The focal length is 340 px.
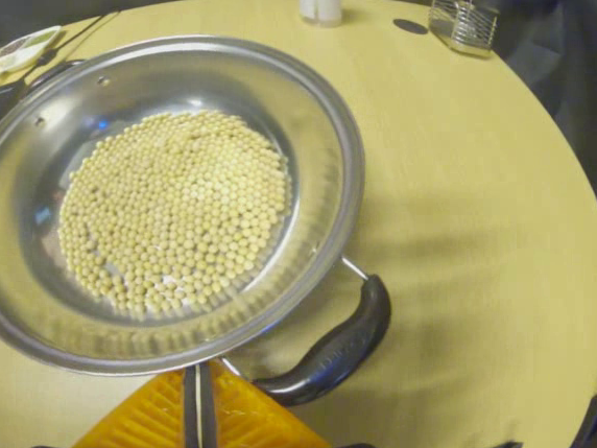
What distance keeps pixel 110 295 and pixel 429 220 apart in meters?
0.245

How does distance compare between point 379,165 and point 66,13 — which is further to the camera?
point 66,13

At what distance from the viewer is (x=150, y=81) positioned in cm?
24.9

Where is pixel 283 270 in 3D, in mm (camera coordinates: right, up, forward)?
(-8, -31, 196)

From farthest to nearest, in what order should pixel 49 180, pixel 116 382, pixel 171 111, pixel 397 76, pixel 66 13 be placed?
pixel 66 13
pixel 397 76
pixel 171 111
pixel 49 180
pixel 116 382

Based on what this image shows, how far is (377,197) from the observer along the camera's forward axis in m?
0.263

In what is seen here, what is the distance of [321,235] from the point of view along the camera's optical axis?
7.25 inches

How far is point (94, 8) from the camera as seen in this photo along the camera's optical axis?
1.437ft

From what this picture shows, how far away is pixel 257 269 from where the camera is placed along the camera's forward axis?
0.687 ft

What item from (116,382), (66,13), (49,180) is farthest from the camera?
(66,13)

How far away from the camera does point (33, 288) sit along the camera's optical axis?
0.561 feet

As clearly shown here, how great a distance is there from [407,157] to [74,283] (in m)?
0.295

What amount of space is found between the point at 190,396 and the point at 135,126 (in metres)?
0.254

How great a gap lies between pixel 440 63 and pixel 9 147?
506 millimetres

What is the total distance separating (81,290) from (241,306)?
115 mm

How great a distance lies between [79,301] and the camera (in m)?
0.184

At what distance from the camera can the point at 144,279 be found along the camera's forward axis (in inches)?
7.97

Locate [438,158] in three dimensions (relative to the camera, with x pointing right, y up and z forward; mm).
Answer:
(135, 67, 290)

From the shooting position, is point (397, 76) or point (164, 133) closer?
point (164, 133)

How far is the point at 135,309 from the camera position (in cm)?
19.1

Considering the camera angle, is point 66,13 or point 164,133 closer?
point 164,133

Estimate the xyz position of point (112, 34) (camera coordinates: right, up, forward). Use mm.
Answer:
(-279, 368, 412)

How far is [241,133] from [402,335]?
0.210 m
